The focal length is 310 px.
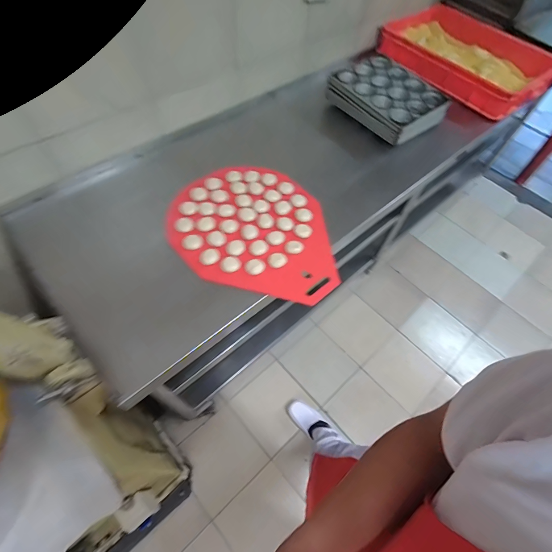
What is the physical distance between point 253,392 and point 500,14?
74.55 inches

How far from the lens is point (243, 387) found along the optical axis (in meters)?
1.367

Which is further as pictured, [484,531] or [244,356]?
[244,356]

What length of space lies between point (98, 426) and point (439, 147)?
5.071 ft

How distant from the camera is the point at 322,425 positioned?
4.139 ft

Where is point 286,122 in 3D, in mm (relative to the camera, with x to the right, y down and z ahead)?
(42, -585, 1229)

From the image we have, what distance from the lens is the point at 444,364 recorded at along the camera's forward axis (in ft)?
4.856

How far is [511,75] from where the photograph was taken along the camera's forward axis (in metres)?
1.307

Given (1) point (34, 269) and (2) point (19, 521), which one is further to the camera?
(1) point (34, 269)

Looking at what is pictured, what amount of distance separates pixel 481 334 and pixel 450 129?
1014 millimetres

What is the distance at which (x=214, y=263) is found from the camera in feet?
2.495

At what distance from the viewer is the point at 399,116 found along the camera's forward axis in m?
1.007

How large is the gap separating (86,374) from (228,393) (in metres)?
0.816

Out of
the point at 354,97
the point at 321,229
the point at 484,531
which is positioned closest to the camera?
the point at 484,531

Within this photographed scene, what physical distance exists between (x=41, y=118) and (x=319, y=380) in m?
1.324

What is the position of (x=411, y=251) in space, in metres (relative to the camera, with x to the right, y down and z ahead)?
(0.776, -0.133, 1.786)

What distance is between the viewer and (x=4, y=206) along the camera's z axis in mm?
812

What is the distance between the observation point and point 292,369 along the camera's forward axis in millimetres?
1441

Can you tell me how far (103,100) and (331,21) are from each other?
0.865 metres

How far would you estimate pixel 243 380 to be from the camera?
1.380 metres

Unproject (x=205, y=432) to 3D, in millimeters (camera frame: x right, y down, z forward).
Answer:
(-291, 645, 1264)

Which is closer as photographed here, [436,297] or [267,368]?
[267,368]

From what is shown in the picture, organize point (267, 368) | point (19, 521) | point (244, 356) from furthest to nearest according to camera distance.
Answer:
1. point (267, 368)
2. point (244, 356)
3. point (19, 521)
